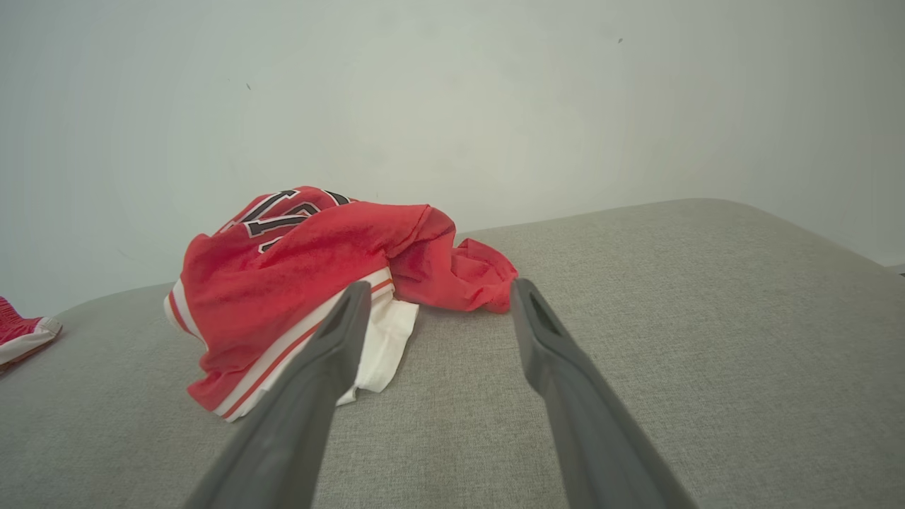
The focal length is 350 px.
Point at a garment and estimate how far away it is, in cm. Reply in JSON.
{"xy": [309, 241], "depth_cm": 24.6}
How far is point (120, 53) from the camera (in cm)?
51.6
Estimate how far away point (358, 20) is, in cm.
49.9
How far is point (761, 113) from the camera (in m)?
0.54
